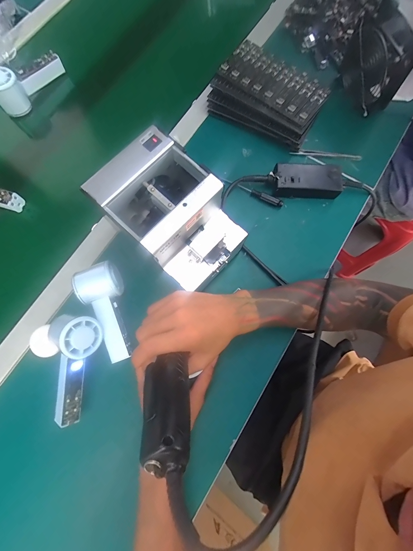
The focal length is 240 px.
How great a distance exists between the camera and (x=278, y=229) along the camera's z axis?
44.0 centimetres

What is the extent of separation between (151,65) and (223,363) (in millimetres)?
952

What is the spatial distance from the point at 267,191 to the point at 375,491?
415mm

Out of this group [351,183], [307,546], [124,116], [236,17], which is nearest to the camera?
[307,546]

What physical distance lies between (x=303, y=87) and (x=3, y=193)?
0.56 metres

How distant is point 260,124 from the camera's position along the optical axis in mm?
452

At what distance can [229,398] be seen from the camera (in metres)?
0.38

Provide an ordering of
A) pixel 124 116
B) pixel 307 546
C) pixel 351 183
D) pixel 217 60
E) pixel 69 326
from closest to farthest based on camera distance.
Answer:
1. pixel 307 546
2. pixel 69 326
3. pixel 351 183
4. pixel 217 60
5. pixel 124 116

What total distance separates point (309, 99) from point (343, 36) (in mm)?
209

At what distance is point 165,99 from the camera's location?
2.724 feet

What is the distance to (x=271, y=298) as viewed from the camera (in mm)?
322

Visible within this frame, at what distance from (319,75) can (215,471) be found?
0.76 metres

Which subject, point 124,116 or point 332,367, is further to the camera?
point 124,116

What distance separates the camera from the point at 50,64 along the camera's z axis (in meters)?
0.48

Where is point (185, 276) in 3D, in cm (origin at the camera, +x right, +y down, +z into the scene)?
(-2.9, 0.2, 33.4)

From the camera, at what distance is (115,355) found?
362 millimetres

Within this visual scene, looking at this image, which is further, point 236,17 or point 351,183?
point 236,17

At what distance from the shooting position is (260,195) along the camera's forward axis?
0.43 metres

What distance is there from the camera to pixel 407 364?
0.892 ft

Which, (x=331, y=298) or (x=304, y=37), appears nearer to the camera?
(x=331, y=298)

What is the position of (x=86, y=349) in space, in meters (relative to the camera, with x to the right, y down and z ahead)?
(-0.171, 0.106, 0.344)

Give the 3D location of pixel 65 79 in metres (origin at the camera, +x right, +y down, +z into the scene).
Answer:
(-0.306, -0.424, 0.523)

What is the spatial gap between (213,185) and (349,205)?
0.969ft
